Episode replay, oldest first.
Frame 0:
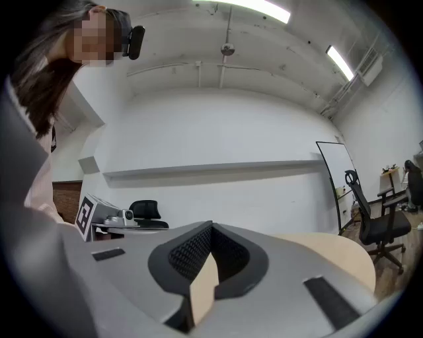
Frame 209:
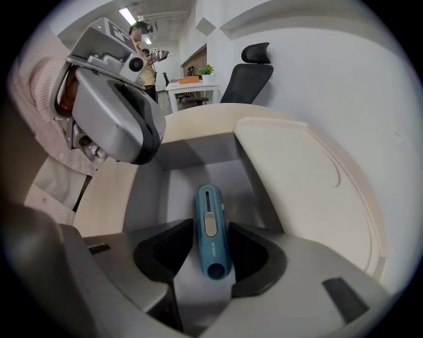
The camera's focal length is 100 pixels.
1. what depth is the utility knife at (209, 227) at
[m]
0.094
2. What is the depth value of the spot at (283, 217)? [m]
0.071
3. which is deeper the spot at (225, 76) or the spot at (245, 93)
spot at (225, 76)
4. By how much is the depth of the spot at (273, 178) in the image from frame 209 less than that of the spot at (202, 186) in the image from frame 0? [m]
0.923
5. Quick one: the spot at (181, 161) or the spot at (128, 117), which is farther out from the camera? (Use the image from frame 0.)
spot at (128, 117)
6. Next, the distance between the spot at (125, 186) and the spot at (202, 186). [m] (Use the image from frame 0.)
0.898
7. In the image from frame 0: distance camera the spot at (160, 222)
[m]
0.748
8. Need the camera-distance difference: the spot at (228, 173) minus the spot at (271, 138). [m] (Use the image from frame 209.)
0.036
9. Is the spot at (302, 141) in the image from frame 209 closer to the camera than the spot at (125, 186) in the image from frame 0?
yes
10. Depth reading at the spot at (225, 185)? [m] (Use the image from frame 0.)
1.042
